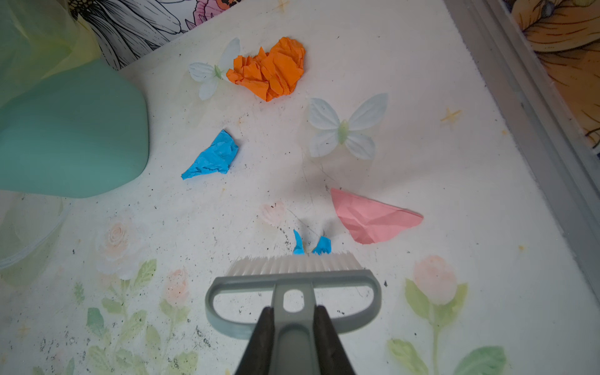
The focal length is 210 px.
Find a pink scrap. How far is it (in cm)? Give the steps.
Pixel: (373, 216)
Opposite edges: (365, 244), (377, 201)
Apparent size = sqrt((377 - 365)^2 + (244 - 201)^2) = 45 px
Real size: about 5.0 cm
Depth = focal length * real size / apparent size = 210 * 5.0 / 45 = 23.3 cm
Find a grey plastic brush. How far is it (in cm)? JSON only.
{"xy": [294, 276], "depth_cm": 11.5}
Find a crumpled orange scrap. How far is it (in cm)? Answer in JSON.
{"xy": [272, 69], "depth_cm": 30.8}
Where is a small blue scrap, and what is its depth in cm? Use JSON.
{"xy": [321, 244], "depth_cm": 24.2}
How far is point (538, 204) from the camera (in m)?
0.211
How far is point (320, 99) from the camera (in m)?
0.296
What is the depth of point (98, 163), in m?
0.301
